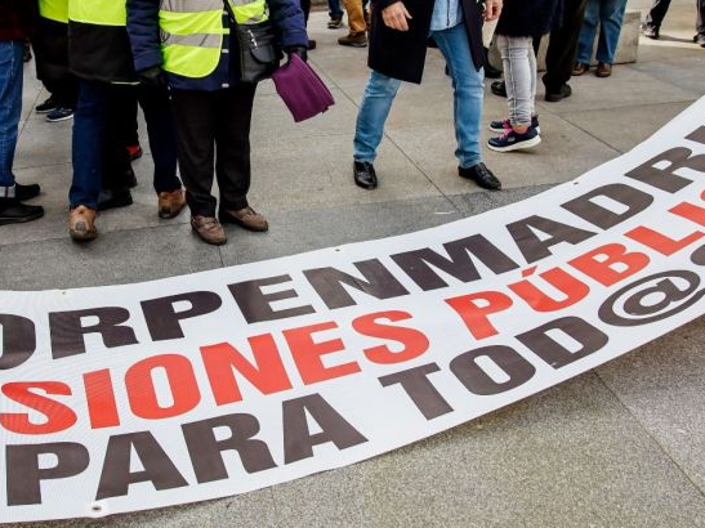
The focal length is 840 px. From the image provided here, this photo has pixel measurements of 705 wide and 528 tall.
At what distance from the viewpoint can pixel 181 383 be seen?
2.75 metres

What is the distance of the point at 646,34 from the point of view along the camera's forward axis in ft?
27.0

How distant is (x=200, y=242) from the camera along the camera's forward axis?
4.10 metres

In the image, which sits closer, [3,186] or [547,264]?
[547,264]

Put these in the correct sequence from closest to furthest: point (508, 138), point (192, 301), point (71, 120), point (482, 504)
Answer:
1. point (482, 504)
2. point (192, 301)
3. point (508, 138)
4. point (71, 120)

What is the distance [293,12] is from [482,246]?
4.52ft

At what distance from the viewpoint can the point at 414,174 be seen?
4916mm

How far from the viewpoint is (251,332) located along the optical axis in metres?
3.01

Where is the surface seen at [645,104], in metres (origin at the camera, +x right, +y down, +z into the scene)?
(2.09, -1.15, 6.13)

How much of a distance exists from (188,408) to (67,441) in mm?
379

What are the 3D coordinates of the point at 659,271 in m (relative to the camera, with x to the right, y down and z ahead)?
(1.12, 0.02, 3.19)

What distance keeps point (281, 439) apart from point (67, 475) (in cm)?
63

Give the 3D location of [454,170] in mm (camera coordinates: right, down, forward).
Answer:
(593, -551, 4950)

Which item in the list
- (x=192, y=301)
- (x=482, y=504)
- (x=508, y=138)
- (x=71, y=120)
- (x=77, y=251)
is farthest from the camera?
(x=71, y=120)

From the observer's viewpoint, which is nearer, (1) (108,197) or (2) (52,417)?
(2) (52,417)

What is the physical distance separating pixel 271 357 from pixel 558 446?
964 millimetres

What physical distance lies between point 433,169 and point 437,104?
4.57 ft

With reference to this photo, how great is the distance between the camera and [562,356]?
9.37 feet

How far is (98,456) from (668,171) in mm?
2718

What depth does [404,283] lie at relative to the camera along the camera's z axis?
11.0 ft

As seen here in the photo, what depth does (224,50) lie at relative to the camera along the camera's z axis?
3665 millimetres

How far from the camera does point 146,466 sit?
2426 millimetres

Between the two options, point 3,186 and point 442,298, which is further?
point 3,186
